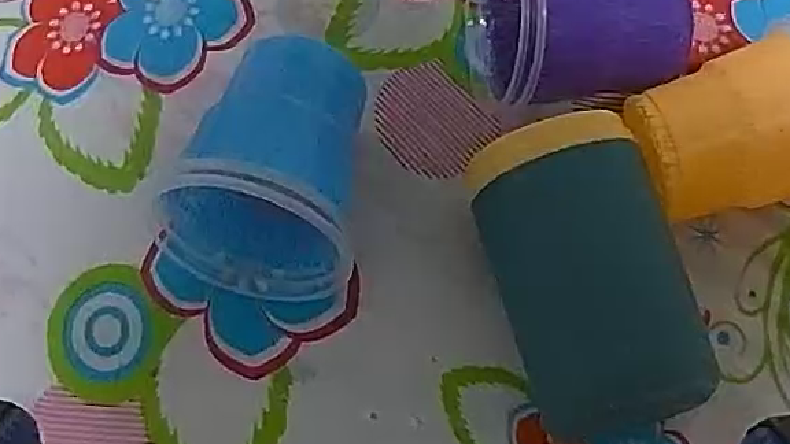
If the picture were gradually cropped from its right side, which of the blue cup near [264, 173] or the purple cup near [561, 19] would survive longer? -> the blue cup
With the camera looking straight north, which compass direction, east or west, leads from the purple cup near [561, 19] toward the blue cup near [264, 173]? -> west
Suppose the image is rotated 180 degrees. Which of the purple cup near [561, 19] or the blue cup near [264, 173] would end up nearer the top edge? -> the blue cup
